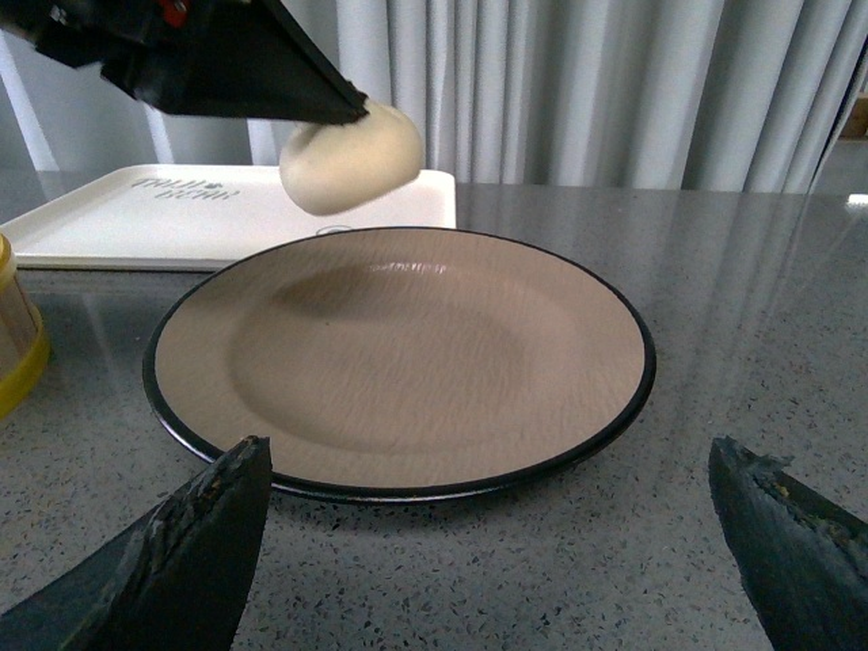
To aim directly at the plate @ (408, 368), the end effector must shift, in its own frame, down.
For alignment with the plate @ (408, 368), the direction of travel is left.
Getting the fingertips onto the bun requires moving 2 in to the left, 1 in up and 6 in forward.
